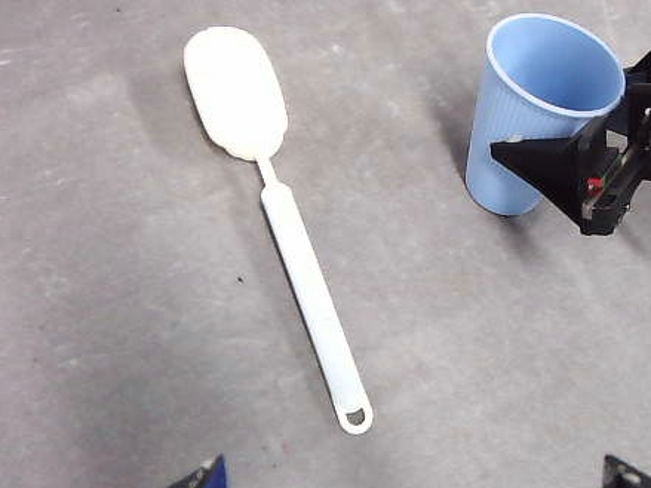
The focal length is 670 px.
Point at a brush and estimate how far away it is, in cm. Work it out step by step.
Pixel: (285, 211)
Opposite edges: (216, 27), (337, 418)
Apparent size = √((337 - 216)² + (418 - 27)²) = 409 px
True size ≈ 26.0 cm
Depth = focal length · true size / apparent size = 670 · 26.0 / 409 = 42.6 cm
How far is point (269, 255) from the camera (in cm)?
42.2
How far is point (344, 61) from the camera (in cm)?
51.3
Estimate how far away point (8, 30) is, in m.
0.457
